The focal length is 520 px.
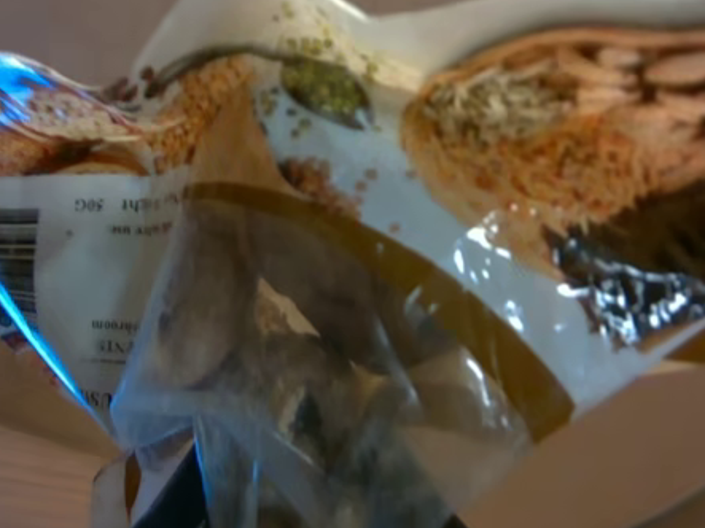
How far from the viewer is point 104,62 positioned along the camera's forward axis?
21.6 centimetres

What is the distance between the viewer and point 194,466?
72 mm

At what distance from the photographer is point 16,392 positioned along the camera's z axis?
298 millimetres

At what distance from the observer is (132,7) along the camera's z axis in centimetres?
20.8

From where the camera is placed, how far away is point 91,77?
21.7 centimetres
